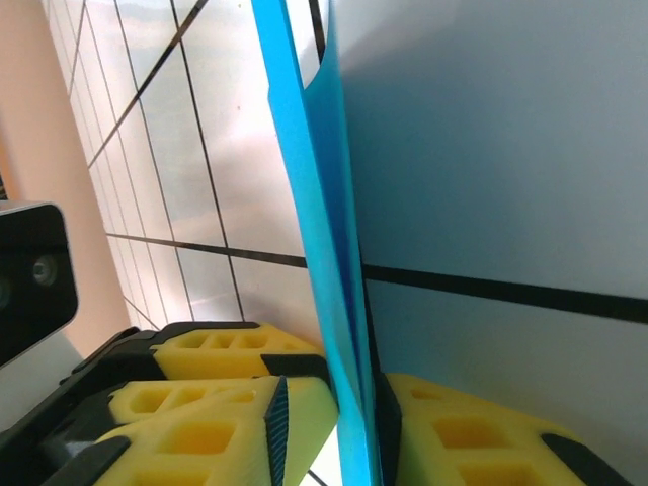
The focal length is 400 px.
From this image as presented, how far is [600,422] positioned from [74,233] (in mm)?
705

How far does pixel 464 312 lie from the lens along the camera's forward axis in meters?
0.086

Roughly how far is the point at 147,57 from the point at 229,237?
0.400 ft

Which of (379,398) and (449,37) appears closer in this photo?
(449,37)

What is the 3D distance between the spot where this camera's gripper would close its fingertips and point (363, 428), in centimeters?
1.3

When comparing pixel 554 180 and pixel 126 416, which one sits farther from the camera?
pixel 126 416

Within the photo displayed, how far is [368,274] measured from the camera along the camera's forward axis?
110mm

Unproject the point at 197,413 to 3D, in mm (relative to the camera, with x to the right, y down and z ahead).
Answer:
(-22, 30, 71)

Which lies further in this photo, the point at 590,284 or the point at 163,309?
the point at 163,309

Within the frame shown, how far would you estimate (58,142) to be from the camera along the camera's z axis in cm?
60.3

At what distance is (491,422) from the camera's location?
0.223 feet

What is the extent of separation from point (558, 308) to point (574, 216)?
0.055 ft

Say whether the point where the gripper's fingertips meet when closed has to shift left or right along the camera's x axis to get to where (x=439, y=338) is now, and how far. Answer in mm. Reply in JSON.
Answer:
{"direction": "right", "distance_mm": 25}

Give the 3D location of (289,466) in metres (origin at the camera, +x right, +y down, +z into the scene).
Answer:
(-0.009, 0.059, 0.107)

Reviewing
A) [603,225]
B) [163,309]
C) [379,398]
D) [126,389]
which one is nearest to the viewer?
[603,225]

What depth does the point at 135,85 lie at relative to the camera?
26.0 cm

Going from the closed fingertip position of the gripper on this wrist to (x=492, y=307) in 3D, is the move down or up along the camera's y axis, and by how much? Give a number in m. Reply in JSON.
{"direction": "up", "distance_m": 0.022}

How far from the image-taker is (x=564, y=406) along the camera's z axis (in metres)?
0.073

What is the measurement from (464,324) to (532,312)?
1.7 cm

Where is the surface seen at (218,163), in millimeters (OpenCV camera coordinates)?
(-47, -37, 177)

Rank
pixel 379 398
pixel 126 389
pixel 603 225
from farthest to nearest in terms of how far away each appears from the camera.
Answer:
1. pixel 126 389
2. pixel 379 398
3. pixel 603 225

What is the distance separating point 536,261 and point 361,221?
4.6 centimetres

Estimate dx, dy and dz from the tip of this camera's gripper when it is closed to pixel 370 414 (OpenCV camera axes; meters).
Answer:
(0.009, 0.006, 0.002)

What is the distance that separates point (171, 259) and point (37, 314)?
171 mm

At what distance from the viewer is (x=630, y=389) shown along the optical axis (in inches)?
2.47

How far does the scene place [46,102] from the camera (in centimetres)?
59.3

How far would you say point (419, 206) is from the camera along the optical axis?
89 mm
